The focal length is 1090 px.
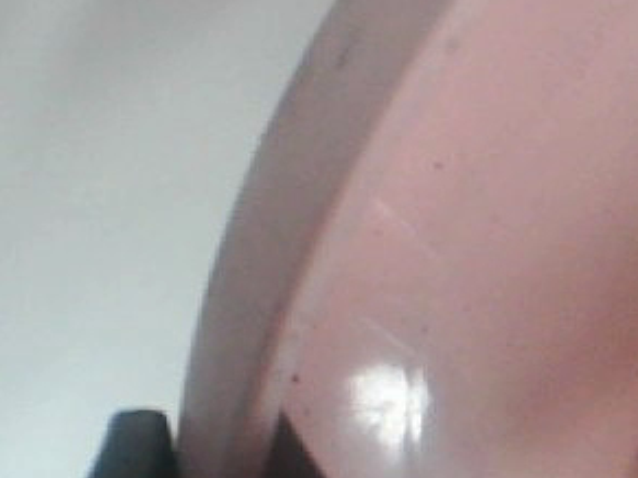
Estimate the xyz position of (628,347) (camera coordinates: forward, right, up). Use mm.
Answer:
(146, 38, -14)

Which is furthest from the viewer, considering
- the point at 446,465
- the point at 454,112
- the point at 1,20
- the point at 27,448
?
the point at 27,448

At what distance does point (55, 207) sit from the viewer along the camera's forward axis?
213 millimetres

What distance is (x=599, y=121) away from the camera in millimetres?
125

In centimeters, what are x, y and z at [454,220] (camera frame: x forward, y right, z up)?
(12.1, 1.4, 0.2)

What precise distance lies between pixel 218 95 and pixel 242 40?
0.48 inches

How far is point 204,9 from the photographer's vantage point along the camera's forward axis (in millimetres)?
214

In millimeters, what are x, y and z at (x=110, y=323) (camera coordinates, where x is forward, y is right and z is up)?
(233, -45, -18)

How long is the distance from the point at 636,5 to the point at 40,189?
0.415ft

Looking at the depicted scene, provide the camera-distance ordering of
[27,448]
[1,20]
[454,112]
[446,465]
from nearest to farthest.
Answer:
[454,112] → [446,465] → [1,20] → [27,448]

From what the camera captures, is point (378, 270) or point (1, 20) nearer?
point (378, 270)

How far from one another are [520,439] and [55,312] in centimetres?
11.5

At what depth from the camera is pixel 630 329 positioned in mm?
145

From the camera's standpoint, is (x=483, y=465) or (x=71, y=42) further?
(x=71, y=42)

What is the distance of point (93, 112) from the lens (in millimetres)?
209

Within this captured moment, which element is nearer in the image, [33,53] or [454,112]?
[454,112]

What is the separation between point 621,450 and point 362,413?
0.044 m

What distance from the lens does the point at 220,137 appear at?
22.9 centimetres

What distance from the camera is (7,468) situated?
23.6cm

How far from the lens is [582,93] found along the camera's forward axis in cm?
12.2

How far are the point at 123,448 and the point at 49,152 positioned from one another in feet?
0.377

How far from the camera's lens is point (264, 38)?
224 mm

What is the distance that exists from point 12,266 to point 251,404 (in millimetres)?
138
